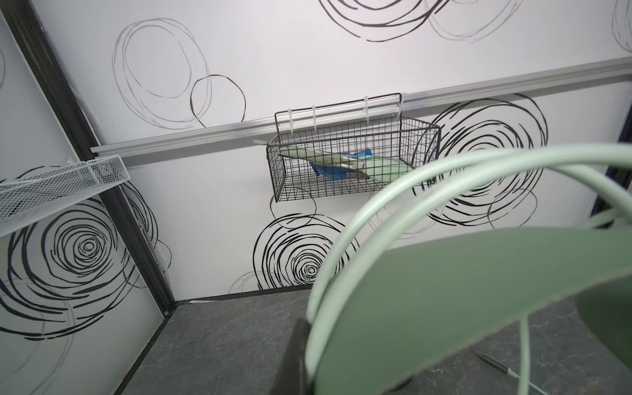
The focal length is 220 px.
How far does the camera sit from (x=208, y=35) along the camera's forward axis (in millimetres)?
437

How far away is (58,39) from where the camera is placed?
0.438m

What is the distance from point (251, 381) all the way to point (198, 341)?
178mm

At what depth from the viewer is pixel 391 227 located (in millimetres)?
67

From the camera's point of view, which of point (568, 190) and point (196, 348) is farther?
point (568, 190)

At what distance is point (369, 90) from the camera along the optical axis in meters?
0.473

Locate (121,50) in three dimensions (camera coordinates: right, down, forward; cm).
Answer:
(-39.0, -28.5, 44.7)

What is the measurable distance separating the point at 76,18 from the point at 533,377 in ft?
3.345

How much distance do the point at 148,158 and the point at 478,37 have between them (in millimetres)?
764

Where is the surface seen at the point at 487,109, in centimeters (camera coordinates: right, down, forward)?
(38.8, -19.1, 49.3)

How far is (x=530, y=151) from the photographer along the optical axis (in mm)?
64

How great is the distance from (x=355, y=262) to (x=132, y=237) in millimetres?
692

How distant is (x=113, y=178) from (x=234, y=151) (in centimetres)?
24.9

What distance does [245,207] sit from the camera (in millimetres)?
589

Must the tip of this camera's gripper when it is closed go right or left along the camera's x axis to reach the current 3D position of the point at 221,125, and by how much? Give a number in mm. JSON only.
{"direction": "left", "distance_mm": 193}

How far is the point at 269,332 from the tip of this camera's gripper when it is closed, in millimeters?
486

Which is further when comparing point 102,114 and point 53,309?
point 102,114

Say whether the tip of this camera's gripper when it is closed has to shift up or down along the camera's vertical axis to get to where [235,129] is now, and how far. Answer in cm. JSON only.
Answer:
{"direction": "up", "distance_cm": 19.3}

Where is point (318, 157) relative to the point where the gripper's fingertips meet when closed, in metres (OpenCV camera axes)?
(0.008, -0.113, 0.247)

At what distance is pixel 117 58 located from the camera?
1.485 feet

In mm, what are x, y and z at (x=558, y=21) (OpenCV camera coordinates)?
(475, -326, 429)

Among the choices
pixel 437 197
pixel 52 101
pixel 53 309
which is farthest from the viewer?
pixel 52 101

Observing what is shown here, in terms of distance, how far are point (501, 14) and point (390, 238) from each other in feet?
1.971

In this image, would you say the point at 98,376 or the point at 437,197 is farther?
the point at 98,376

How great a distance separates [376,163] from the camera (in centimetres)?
34.7

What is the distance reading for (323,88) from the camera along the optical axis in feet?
1.546

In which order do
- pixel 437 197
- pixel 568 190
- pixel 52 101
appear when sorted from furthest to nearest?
pixel 568 190 > pixel 52 101 > pixel 437 197
